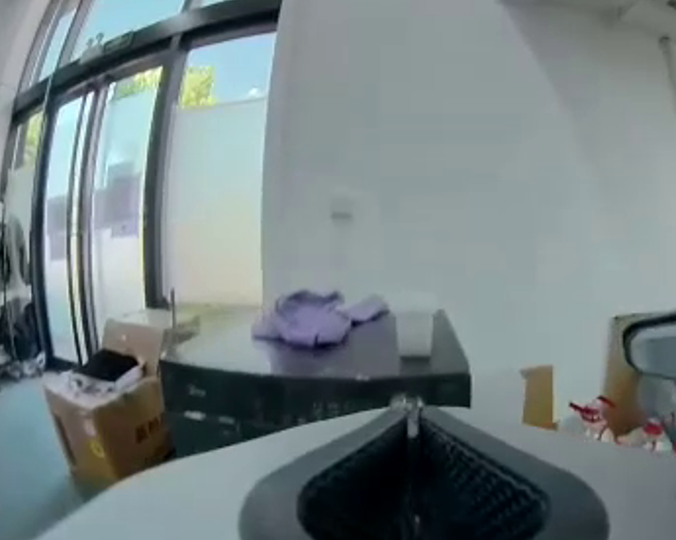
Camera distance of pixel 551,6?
98.6 cm
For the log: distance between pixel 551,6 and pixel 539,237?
132.4 cm
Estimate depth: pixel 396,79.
121.1 cm
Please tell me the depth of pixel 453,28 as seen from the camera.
112.6 cm
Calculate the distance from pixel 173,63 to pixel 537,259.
256.4 cm
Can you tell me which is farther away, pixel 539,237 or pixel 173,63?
Pixel 173,63
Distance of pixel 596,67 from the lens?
97.0 cm
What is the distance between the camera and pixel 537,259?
113.0 cm
